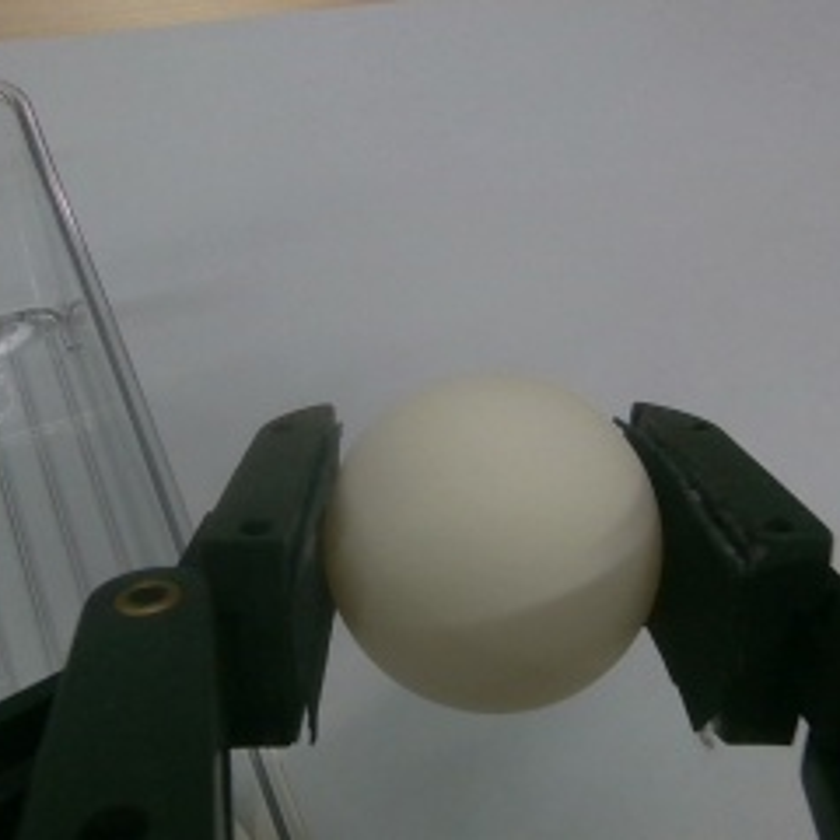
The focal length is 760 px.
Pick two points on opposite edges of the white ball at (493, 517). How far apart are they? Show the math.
True span ≈ 3.4 cm
Edges: (493, 379), (493, 708)
Apparent span = 708 - 379 = 329 px
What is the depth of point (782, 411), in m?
0.252
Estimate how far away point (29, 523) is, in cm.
18.2
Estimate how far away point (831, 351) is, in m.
0.272
